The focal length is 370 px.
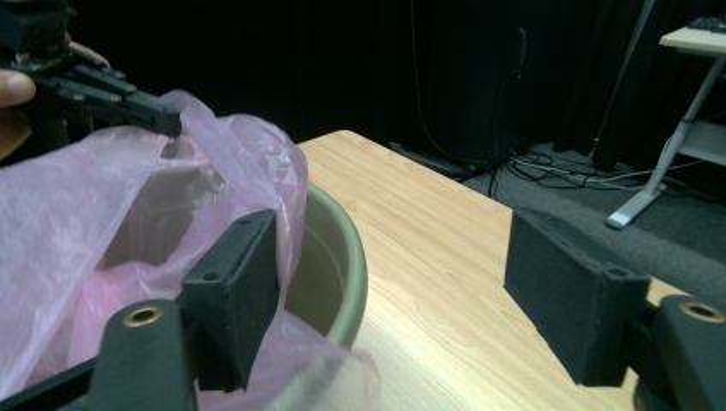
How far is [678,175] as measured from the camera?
1.769 meters

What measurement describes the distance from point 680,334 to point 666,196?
221.8 centimetres

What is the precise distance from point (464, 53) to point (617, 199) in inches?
39.63

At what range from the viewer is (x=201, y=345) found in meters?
0.066

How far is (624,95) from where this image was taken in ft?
5.822

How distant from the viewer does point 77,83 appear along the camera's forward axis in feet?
0.942

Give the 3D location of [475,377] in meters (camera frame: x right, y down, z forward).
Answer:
(0.104, 0.159, 0.343)

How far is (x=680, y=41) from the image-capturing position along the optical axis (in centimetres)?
132.7

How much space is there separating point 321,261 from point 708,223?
2.021 metres

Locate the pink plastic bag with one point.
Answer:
[103, 223]

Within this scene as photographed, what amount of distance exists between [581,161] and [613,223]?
0.576m

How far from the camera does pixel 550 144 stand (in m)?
2.170

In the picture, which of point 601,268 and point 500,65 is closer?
point 601,268

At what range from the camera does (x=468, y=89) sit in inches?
63.17

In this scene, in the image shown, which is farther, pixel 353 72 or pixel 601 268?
pixel 353 72

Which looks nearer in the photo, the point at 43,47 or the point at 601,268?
the point at 601,268

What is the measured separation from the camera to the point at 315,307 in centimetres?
25.4

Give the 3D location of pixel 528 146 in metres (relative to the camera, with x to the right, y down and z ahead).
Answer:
(0.925, -0.328, 2.069)
